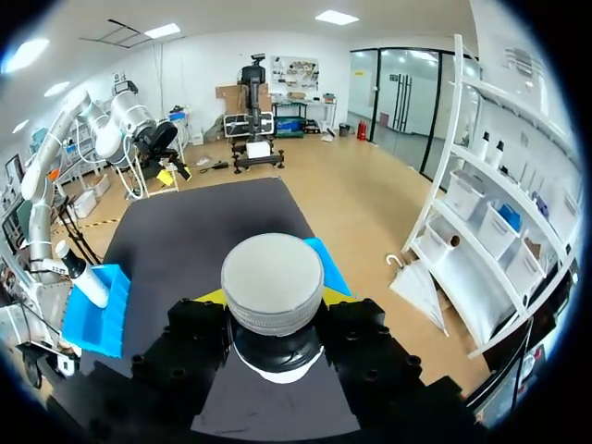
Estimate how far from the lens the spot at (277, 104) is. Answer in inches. 139.8 inches
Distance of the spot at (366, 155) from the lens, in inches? 124.4 inches
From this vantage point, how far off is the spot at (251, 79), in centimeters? 193.4 centimeters
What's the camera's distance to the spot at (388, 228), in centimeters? 170.4 centimeters
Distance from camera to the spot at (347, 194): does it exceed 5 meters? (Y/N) N
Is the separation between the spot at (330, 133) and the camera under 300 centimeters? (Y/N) N
